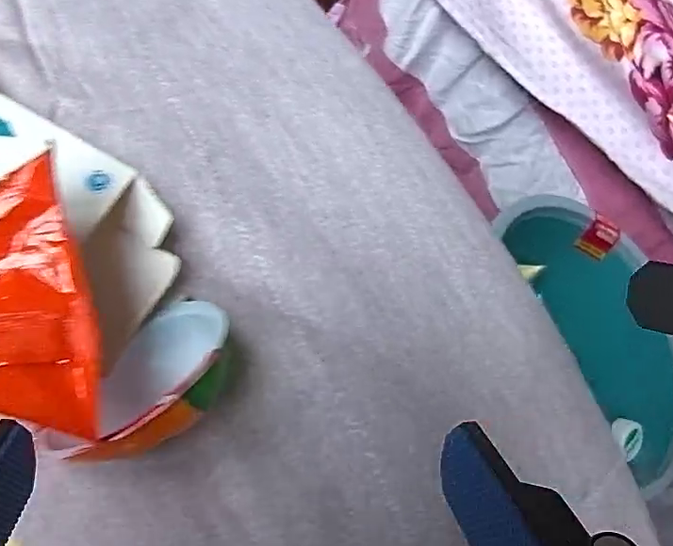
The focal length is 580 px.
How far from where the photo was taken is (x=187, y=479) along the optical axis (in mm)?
177

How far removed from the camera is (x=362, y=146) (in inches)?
11.09

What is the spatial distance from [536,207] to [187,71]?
0.27 meters

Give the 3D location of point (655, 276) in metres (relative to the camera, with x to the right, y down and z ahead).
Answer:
(0.093, 0.001, 0.149)

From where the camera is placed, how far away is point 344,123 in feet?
0.94

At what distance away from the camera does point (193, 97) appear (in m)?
0.26

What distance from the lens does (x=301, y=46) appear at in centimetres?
30.5

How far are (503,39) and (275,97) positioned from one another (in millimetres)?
348

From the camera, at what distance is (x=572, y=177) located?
0.54m

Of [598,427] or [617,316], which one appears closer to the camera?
[598,427]

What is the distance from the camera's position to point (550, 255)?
1.542 feet

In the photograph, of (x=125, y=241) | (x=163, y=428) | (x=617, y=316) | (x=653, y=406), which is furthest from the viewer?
(x=617, y=316)

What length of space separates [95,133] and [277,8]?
0.498ft

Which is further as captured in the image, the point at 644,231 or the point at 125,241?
the point at 644,231

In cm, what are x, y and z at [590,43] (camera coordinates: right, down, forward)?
(23.6, -20.2, 45.8)

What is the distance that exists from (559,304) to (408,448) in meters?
0.34

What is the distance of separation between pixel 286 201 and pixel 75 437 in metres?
0.14

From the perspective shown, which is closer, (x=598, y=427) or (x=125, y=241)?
(x=125, y=241)

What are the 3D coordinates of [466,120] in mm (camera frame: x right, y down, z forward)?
(152, -172, 638)

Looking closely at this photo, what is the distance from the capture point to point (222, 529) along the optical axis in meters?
0.17

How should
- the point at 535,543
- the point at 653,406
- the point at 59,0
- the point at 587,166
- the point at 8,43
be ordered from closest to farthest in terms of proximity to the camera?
the point at 535,543 → the point at 8,43 → the point at 59,0 → the point at 653,406 → the point at 587,166

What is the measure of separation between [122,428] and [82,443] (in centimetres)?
1.4

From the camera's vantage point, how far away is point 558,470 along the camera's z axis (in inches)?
9.32
